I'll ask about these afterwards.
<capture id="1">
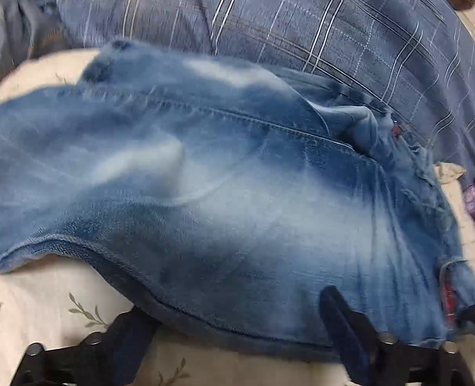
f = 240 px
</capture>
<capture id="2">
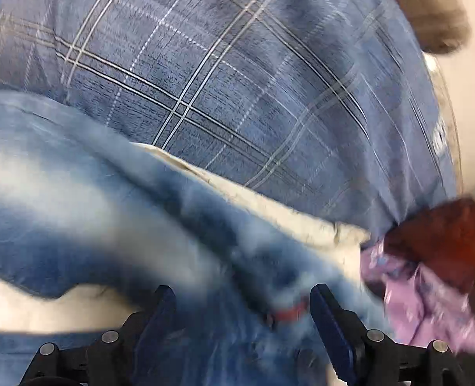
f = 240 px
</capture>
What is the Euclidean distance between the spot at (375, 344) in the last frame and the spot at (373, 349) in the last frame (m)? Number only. 0.003
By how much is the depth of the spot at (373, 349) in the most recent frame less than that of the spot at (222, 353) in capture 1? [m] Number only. 0.076
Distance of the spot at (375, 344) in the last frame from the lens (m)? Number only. 0.065
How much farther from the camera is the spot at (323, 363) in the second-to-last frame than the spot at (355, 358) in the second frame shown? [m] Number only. 0.094
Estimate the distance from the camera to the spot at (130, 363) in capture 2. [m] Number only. 0.060
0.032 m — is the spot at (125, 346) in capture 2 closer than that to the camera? No.
